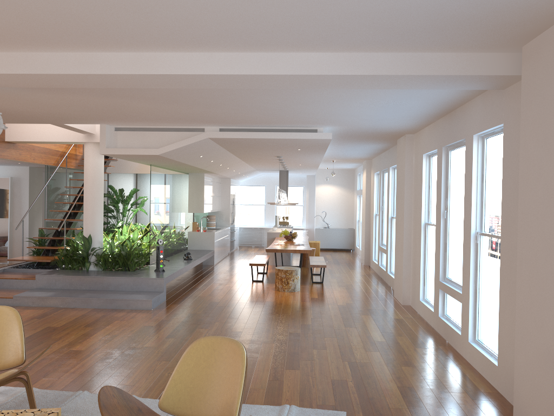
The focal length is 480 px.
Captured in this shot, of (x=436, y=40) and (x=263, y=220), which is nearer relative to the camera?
(x=436, y=40)

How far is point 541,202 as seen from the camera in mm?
3233

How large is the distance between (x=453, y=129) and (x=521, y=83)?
175cm

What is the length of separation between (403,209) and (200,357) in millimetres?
5328

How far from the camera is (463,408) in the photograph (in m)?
3.83

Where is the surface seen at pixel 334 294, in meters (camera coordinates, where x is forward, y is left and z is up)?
(8.41, -1.01, -1.51)

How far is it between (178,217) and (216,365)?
8258 mm

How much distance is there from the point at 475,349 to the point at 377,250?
6810mm

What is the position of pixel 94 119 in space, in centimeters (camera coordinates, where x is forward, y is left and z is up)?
(665, 253, 123)

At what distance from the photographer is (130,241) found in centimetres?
926

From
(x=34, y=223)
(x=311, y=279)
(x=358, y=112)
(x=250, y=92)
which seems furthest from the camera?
(x=34, y=223)

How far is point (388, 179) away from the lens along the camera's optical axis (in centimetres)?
981

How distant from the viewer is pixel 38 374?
4.40 meters

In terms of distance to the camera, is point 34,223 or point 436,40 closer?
point 436,40

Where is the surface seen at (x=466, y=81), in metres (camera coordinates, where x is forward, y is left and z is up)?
(3.92, -1.55, 1.03)

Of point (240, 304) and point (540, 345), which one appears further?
point (240, 304)

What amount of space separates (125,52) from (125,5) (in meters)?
0.98

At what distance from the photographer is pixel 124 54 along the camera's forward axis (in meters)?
3.87

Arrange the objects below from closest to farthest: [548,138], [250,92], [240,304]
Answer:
[548,138], [250,92], [240,304]

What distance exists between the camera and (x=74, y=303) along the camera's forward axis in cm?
705

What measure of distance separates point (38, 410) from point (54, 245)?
739cm

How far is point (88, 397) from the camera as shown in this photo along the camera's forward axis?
390 cm

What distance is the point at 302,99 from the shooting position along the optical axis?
5.10 metres
